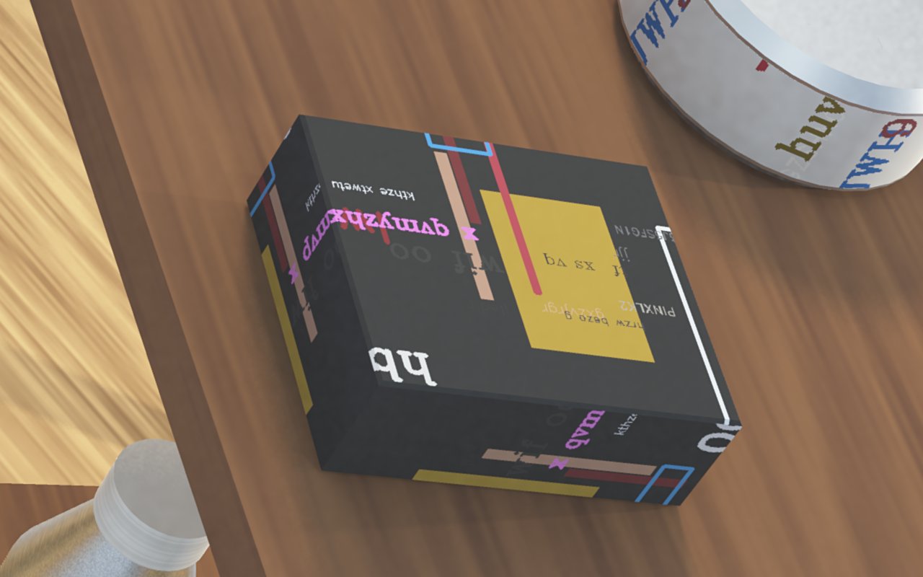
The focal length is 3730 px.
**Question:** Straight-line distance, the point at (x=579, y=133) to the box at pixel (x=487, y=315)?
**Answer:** ~11.1 cm

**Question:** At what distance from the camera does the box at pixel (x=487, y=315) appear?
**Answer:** ~74.6 cm

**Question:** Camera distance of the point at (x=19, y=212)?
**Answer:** ~117.7 cm

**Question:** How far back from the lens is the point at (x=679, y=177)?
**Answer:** ~85.3 cm

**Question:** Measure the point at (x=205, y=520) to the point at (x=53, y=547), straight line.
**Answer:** ~17.9 cm

